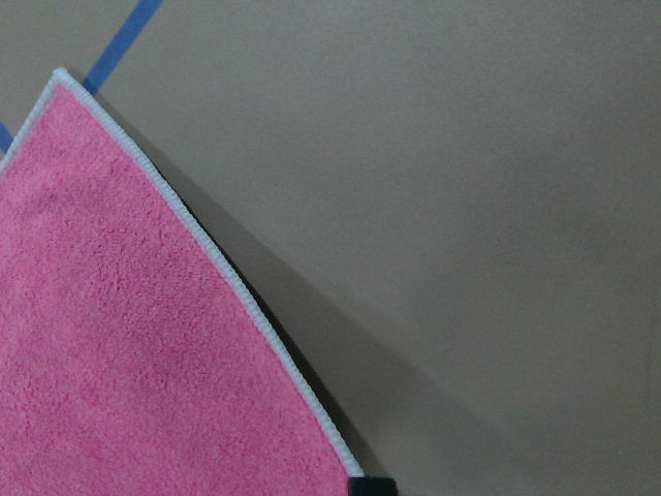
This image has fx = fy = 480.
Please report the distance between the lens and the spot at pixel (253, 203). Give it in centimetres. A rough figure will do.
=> 20
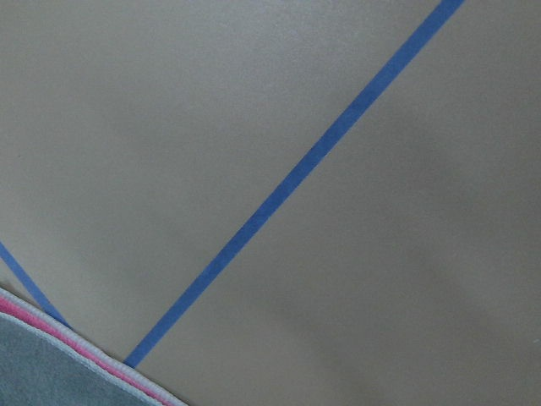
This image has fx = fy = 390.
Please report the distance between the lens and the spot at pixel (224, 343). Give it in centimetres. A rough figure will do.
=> 28
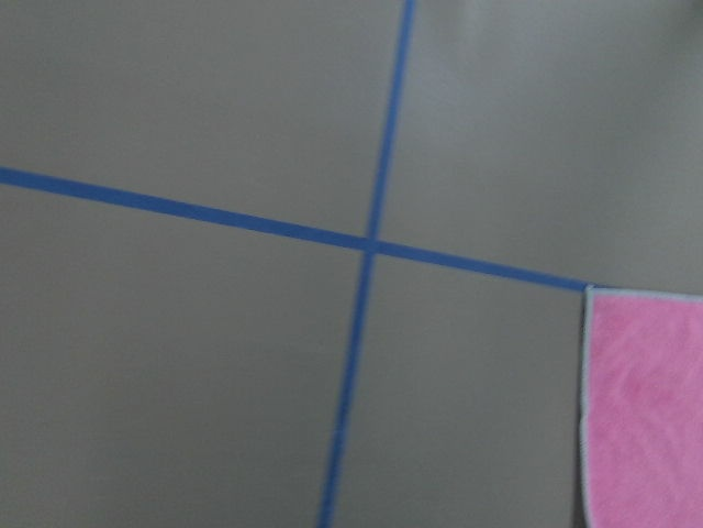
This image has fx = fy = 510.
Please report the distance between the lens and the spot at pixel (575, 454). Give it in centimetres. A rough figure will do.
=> 45
